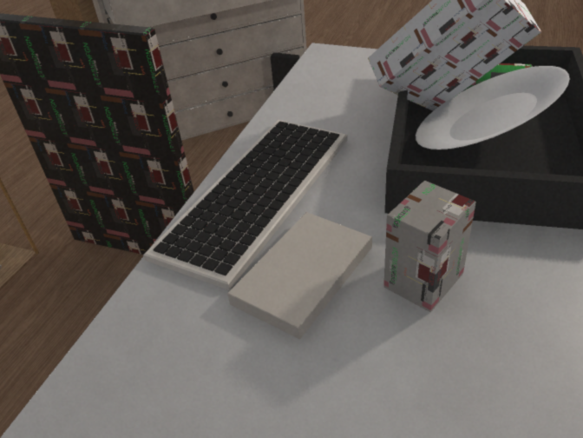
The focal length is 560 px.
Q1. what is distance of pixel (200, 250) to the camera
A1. about 0.720 m

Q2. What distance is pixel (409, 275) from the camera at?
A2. about 0.625 m

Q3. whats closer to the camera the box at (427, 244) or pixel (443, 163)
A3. the box at (427, 244)

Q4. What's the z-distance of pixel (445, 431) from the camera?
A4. about 0.527 m

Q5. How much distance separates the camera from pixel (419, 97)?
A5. about 0.910 m

